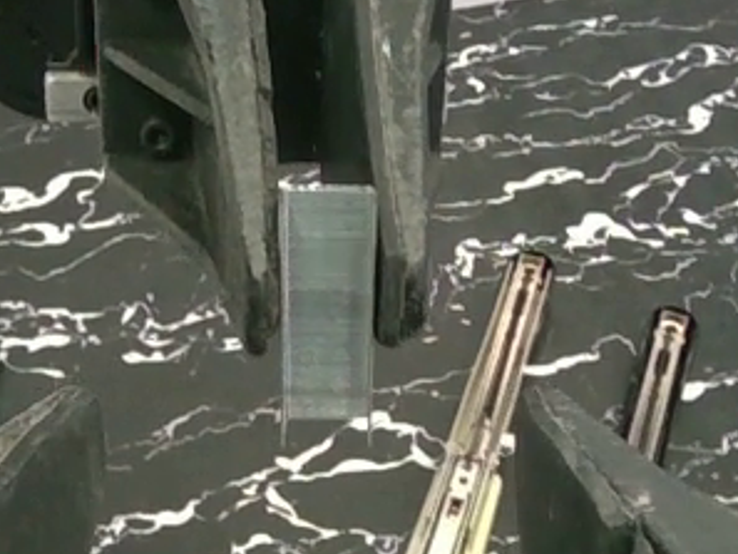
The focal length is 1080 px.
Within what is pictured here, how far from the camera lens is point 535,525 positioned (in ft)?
0.44

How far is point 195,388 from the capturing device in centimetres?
56.7

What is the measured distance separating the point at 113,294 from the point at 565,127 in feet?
1.03

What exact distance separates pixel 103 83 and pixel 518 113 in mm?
563

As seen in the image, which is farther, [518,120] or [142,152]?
[518,120]

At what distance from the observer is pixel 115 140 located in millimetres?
194

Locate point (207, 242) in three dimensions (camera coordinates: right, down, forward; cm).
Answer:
(-2.6, -0.6, 17.5)

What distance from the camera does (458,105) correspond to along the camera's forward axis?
0.74 metres

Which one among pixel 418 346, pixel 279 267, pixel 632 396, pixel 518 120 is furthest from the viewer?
pixel 518 120

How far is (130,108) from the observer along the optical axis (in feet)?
0.63

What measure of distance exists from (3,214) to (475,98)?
1.053 ft

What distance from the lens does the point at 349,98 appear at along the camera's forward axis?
0.17 meters

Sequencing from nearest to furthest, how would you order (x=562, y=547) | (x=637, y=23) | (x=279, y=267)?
(x=562, y=547) < (x=279, y=267) < (x=637, y=23)

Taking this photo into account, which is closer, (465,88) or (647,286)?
(647,286)

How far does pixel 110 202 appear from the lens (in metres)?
0.67

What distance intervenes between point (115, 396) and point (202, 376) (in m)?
0.05

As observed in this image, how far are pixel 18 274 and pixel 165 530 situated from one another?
0.20 metres

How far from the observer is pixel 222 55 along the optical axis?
5.99 inches

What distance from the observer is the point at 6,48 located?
0.989ft

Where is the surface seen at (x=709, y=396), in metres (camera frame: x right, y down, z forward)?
(0.176, 0.062, 0.559)

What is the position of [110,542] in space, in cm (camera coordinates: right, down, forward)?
(-12.1, 12.4, 50.2)

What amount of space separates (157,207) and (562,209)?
19.73 inches
